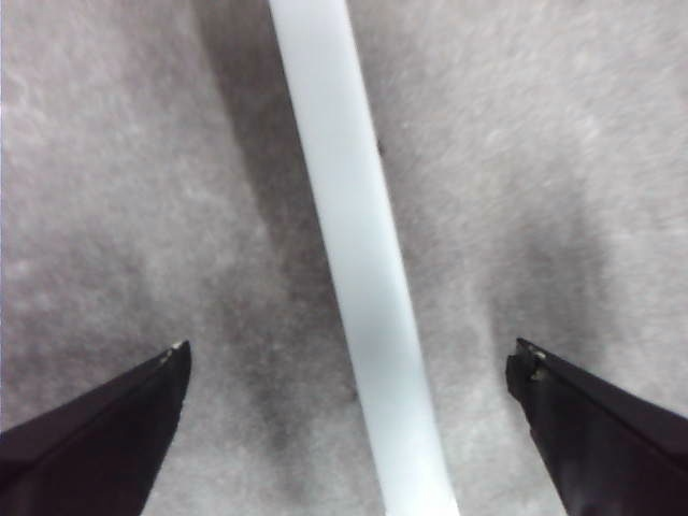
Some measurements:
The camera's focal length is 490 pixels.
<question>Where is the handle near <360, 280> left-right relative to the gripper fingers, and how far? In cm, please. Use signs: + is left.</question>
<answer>-0.2</answer>
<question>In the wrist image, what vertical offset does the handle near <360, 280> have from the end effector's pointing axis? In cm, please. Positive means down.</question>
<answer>-2.2</answer>
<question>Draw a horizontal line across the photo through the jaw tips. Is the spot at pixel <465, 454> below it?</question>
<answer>yes</answer>
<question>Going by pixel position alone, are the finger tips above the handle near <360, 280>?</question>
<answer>no</answer>
